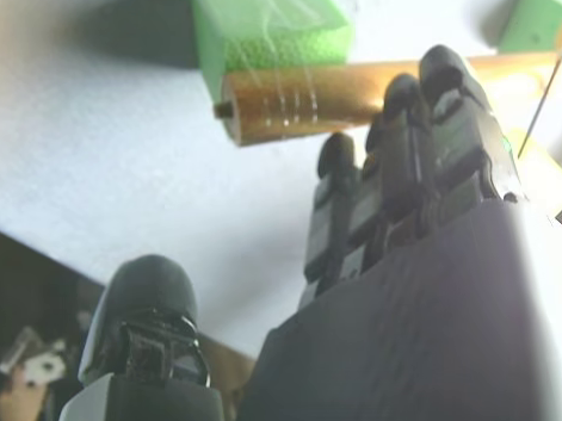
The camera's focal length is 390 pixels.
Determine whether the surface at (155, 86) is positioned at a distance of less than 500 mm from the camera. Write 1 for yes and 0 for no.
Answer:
1
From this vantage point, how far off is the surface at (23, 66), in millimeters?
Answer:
around 209 mm
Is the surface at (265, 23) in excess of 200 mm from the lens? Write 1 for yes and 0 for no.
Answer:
0
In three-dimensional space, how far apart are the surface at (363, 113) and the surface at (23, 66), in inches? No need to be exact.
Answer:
around 7 in
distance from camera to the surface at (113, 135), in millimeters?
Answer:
around 258 mm
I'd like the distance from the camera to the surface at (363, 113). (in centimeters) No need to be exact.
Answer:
around 18 cm
